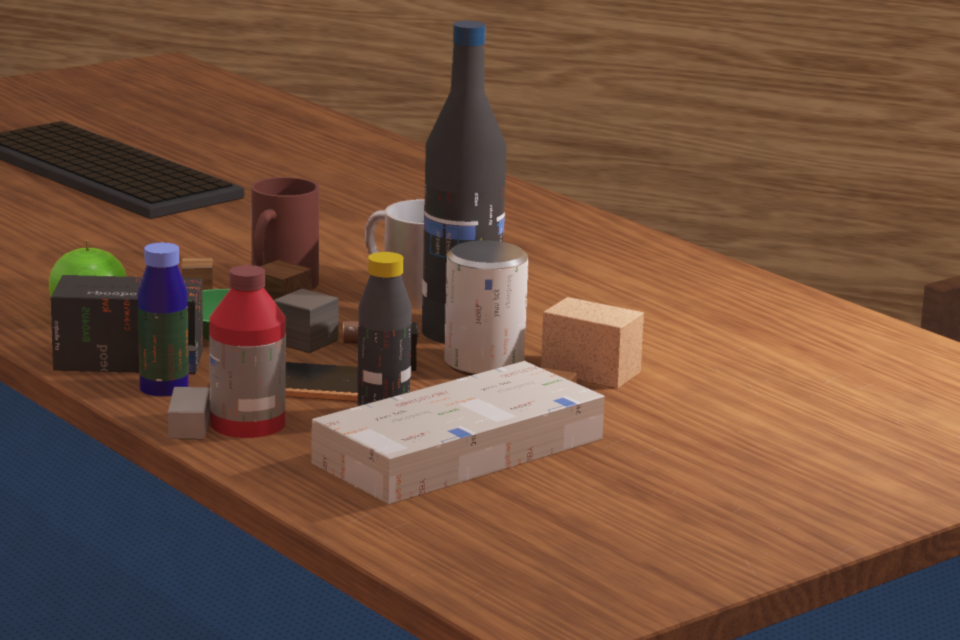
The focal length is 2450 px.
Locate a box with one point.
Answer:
(593, 341)

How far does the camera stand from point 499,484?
2.01 metres

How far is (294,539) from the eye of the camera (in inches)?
75.71

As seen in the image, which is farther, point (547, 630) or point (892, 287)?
point (892, 287)

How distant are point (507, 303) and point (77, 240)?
58.6 centimetres

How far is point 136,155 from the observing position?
9.334 ft

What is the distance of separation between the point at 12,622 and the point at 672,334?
1756 mm

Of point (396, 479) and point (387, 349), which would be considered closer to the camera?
point (396, 479)

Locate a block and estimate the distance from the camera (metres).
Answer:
(309, 319), 2.279 metres

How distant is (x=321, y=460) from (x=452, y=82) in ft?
1.40

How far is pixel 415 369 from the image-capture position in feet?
7.40

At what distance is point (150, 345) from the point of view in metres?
2.16

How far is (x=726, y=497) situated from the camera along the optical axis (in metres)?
2.00

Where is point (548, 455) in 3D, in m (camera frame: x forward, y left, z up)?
(2.074, -0.058, -0.115)

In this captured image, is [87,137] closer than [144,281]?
No

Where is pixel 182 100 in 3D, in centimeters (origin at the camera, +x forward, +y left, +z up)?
(315.2, 38.2, 28.2)

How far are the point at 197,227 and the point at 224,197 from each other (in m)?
0.09

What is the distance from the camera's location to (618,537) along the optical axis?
1.92 meters

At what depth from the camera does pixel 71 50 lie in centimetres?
519.7
